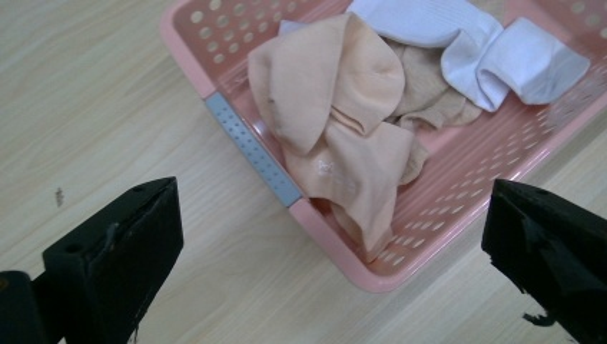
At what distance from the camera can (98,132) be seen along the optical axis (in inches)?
10.45

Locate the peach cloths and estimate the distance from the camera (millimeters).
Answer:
(337, 113), 215 millimeters

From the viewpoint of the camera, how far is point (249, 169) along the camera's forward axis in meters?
0.256

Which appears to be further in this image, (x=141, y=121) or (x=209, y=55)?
(x=141, y=121)

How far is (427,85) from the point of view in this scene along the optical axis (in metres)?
0.239

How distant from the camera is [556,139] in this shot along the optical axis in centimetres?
16.9

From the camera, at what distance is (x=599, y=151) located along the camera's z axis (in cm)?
25.2

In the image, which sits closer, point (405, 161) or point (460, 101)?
point (405, 161)

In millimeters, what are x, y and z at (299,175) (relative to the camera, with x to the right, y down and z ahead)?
(-3, 2, 221)

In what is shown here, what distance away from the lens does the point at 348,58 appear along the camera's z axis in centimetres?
22.9

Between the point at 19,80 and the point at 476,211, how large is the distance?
37.9 cm

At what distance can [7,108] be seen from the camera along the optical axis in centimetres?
27.3

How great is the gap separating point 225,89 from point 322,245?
0.169m

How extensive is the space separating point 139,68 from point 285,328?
253mm

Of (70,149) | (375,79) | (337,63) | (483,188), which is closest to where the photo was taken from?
(483,188)

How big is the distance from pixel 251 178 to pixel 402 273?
0.142 meters

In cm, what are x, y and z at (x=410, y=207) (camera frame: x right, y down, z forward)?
(8.3, 2.7, 24.3)

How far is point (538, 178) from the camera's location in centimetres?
24.9
